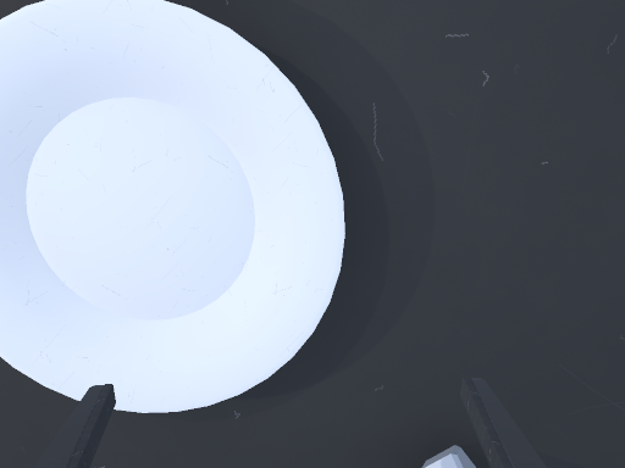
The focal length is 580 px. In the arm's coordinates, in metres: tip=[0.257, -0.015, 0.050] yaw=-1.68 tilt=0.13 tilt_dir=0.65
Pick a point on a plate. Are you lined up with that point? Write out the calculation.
Plate: at (156, 205)
Where the gripper would land: (310, 256)
Error right in the image ~ -0.066 m
Error up in the image ~ 0.017 m
Image right, in the arm's axes = (cos(yaw), sin(yaw)) = (cos(-1.68), sin(-1.68)) = (-0.109, -0.994)
Image up, in the arm's axes = (-sin(yaw), cos(yaw)) = (0.994, -0.109)
Move = error right * image right + error up * image up = -0.066 * (-0.109, -0.994) + 0.017 * (0.994, -0.109) = (0.024, 0.064) m
Target = tip + move = (0.257, -0.015) + (0.024, 0.064) = (0.281, 0.049) m
Length of the move = sqrt(0.024**2 + 0.064**2) = 0.068 m
Lined up (within 0.02 m)? 0.068 >= 0.02, so no
